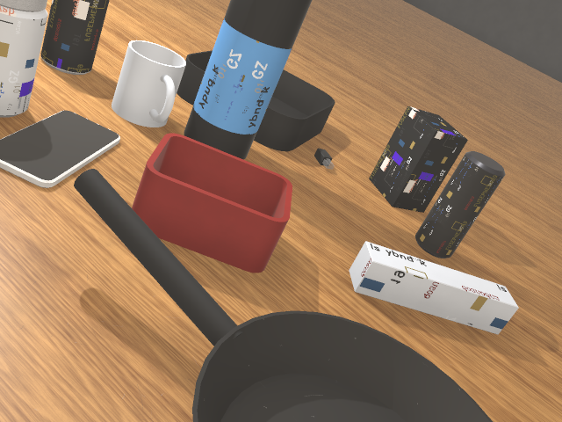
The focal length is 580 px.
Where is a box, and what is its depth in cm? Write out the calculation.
Location: (416, 159)
Opposite edges: (389, 203), (441, 117)
Apparent span = sqrt((441 - 389)**2 + (203 - 117)**2) = 100 px
Physical span ~ 14.3 cm
Distance = focal length * physical span / apparent span = 580 * 14.3 / 100 = 82.9 cm
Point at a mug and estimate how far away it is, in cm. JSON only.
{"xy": [147, 83], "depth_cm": 70.0}
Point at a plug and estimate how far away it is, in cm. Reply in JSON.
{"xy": [324, 158], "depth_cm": 84.8}
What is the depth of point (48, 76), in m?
0.739
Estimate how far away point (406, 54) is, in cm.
202.4
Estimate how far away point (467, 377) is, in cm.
55.2
